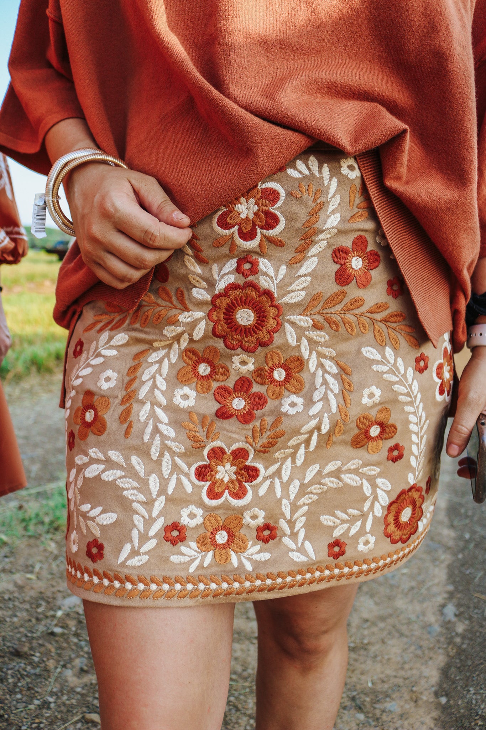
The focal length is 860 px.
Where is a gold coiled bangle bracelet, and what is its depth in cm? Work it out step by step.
Pixel: (62, 173)
Edge pixels: (50, 214), (93, 148)
Span in pixels = sqrt((93 - 50)^2 + (214 - 148)^2) = 79 px
Actual span: about 7.6 cm
Depth = focal length * actual span / span in pixels = 860 * 7.6 / 79 = 82.7 cm
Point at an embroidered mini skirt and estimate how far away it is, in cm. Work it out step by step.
Pixel: (255, 409)
Edge pixels: (142, 606), (368, 197)
Span in pixels = sqrt((368 - 142)^2 + (606 - 197)^2) = 467 px
Actual span: about 46.1 cm
Depth = focal length * actual span / span in pixels = 860 * 46.1 / 467 = 84.9 cm
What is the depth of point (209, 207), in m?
0.81
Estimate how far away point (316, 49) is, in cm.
83.2
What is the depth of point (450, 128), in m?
0.85
